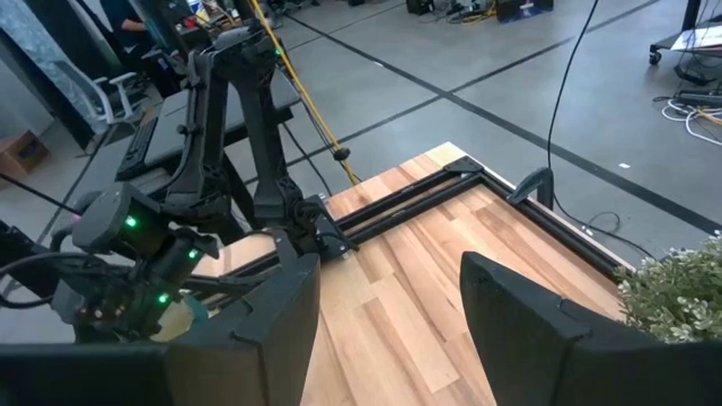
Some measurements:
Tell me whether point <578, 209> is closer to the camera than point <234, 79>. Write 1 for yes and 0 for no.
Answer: 0
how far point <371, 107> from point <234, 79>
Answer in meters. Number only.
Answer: 2.86
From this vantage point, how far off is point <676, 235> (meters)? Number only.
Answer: 1.48
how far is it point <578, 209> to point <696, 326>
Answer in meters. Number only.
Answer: 1.68
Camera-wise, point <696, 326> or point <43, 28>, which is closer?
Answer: point <696, 326>
